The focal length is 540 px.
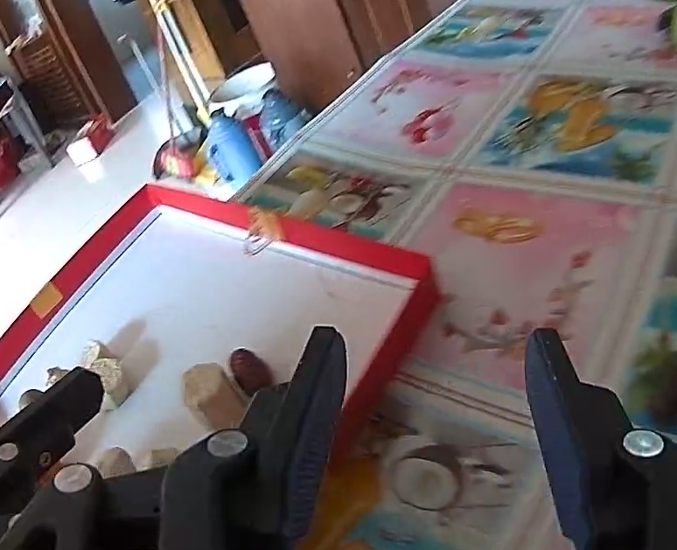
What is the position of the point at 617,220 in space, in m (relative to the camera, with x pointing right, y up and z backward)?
(0.149, 0.027, -0.261)

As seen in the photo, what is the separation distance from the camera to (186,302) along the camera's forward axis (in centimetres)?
33.5

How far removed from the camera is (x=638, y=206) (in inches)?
10.28

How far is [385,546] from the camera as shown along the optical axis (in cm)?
19.6

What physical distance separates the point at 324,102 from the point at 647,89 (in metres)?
1.487

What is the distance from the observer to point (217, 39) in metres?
1.974

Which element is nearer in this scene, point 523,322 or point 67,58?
point 523,322

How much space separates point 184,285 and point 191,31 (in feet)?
6.353

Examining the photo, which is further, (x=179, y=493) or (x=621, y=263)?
(x=621, y=263)

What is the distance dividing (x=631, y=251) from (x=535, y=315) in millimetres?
62

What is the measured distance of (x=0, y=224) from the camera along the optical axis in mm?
2934

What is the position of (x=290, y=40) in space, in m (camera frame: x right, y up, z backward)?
(-0.170, 0.728, -1.588)

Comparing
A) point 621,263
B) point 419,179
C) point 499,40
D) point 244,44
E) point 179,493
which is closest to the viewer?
point 179,493

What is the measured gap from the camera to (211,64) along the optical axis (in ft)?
6.691

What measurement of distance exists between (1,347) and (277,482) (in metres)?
0.349

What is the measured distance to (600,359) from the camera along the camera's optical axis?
214mm

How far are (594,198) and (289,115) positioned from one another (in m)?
1.484

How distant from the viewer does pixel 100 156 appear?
2999 mm

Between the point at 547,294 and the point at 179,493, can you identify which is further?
the point at 547,294

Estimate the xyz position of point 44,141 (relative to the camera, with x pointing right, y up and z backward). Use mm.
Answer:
(-2128, 848, -3339)

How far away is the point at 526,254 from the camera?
0.273 m

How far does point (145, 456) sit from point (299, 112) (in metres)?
1.533

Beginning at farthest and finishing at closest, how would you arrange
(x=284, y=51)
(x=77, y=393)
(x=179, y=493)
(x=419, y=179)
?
1. (x=284, y=51)
2. (x=419, y=179)
3. (x=77, y=393)
4. (x=179, y=493)
